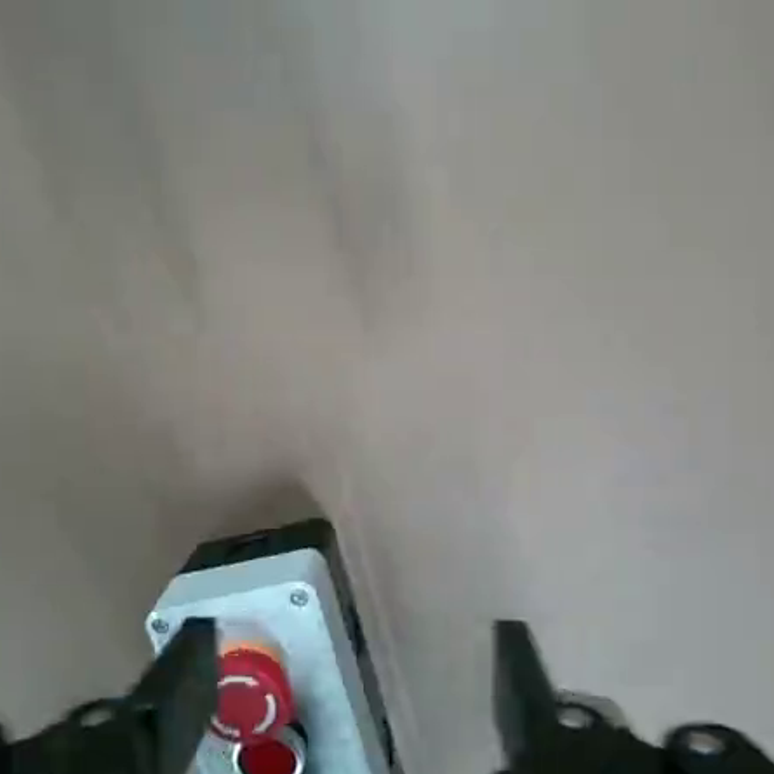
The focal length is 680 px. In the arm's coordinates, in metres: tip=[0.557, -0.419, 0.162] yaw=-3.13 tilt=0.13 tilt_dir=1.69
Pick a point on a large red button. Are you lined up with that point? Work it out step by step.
Large red button: pixel (251, 693)
Spot straight below the gripper: (377, 445)
Gap right in the picture ≈ -0.046 m
Gap up in the picture ≈ -0.072 m
Picture right, in the arm's axes = (cos(yaw), sin(yaw)) = (cos(-3.13), sin(-3.13)) = (-1.000, -0.012)
Picture up, in the arm's axes = (-sin(yaw), cos(yaw)) = (0.012, -1.000)
Move = gap right × picture right + gap up × picture up = -0.046 × (-1.000, -0.012) + (-0.072) × (0.012, -1.000) = (0.045, 0.073) m
Target = tip + move = (0.557, -0.419) + (0.045, 0.073) = (0.602, -0.346) m
Length of the move = √(0.045² + 0.073²) = 0.086 m
Lined up (within 0.02 m)? 0.086 ≥ 0.02, so no
